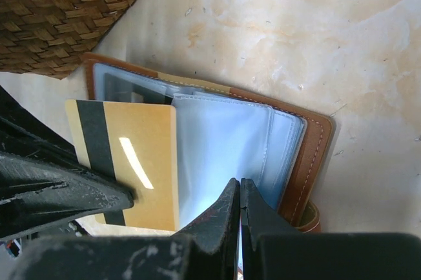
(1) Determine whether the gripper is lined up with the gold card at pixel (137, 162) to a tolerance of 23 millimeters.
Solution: no
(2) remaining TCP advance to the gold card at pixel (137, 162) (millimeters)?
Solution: About 11 millimeters, forward only.
